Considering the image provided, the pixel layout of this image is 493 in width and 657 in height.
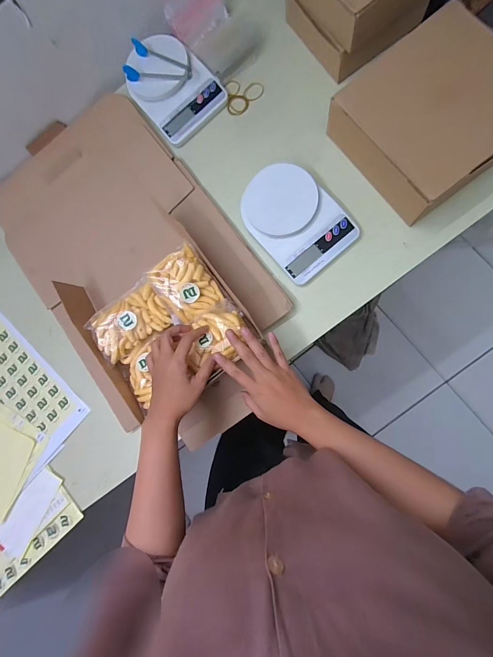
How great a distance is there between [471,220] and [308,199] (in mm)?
246

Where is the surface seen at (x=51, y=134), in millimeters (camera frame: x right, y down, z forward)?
(-378, -378, 584)

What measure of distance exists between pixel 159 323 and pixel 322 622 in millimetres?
390

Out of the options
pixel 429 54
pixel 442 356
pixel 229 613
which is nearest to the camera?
pixel 229 613

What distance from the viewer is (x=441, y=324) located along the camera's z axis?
46.00 inches

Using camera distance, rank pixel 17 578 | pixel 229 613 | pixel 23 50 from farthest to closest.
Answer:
pixel 17 578 > pixel 23 50 > pixel 229 613

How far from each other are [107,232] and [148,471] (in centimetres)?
42.4

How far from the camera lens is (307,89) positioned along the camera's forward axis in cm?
51.1

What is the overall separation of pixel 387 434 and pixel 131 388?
1059mm

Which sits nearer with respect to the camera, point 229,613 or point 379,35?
point 229,613

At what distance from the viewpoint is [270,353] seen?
1.358ft

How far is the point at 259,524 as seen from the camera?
0.24 meters

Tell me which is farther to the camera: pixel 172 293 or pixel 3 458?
pixel 3 458

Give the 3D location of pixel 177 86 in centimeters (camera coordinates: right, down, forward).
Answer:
(-12.1, -42.4, 52.6)

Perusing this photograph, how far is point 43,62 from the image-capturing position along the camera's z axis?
0.49 meters

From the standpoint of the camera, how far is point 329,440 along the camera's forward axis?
1.182 feet

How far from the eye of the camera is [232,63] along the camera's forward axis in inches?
20.78

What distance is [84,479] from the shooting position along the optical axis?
1.707 feet

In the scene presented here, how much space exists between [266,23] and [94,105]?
13.56 inches

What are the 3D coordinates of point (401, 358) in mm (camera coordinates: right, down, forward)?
(613, 119, 1193)

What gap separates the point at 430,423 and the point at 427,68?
3.666 feet

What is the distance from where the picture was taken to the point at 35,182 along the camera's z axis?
1.878ft
